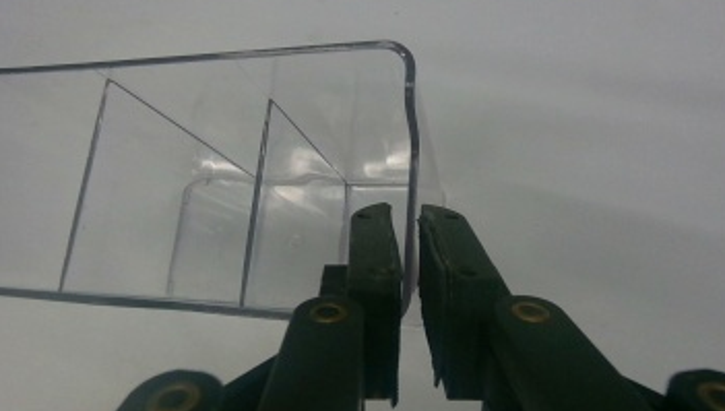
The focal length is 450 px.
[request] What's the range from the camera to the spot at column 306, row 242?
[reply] 7.9 inches
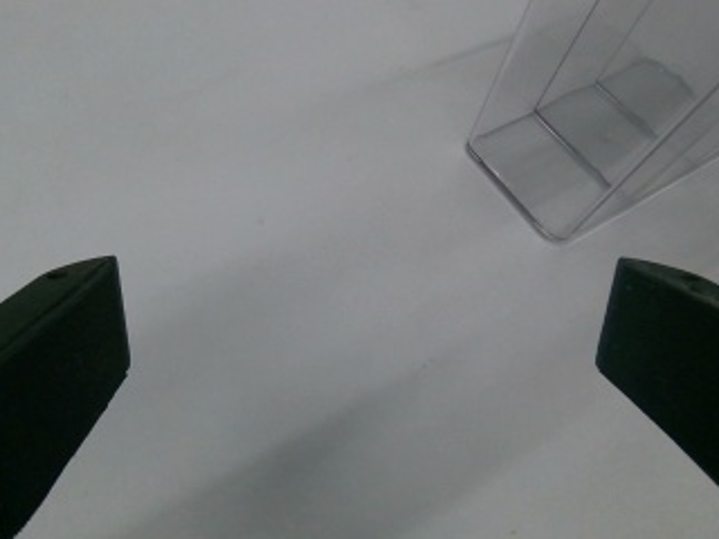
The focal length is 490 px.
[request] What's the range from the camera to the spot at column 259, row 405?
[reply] 6.0 inches
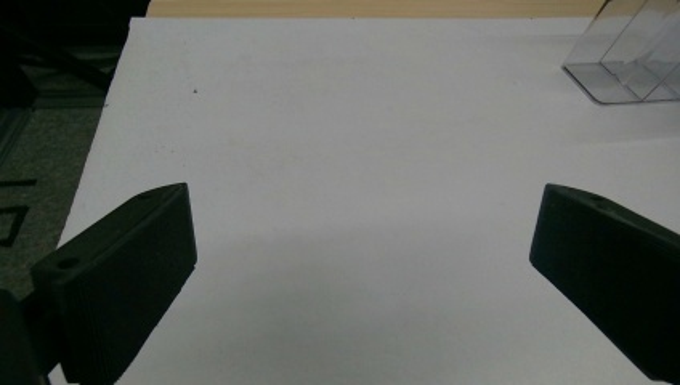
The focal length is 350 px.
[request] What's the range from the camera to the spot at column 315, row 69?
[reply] 11.4 inches
